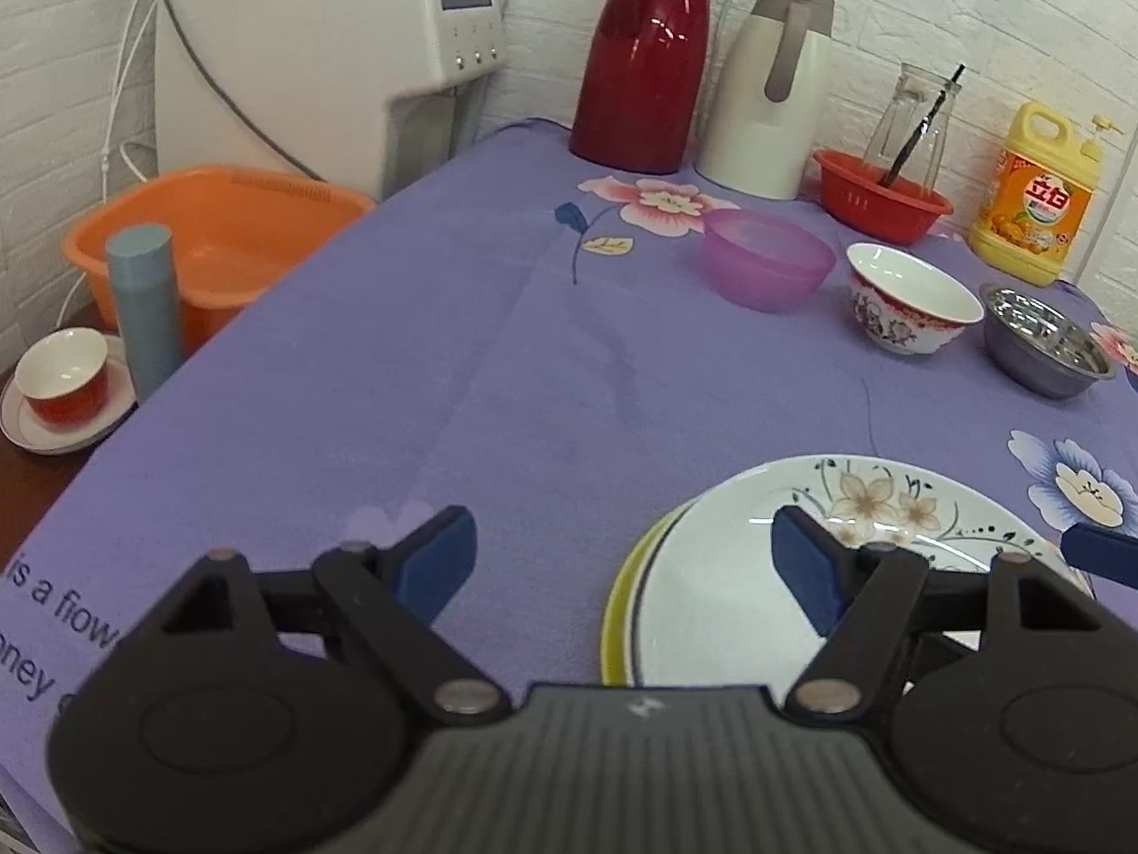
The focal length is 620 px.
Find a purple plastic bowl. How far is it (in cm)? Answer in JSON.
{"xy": [762, 263], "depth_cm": 39.9}
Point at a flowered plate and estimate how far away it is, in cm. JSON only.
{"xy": [716, 617], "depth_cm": 20.0}
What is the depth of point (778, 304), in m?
0.425
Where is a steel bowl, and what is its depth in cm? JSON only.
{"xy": [1046, 356], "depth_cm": 40.0}
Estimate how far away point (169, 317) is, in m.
0.357
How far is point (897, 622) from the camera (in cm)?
7.5
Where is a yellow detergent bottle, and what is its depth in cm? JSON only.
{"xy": [1046, 177], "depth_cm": 66.0}
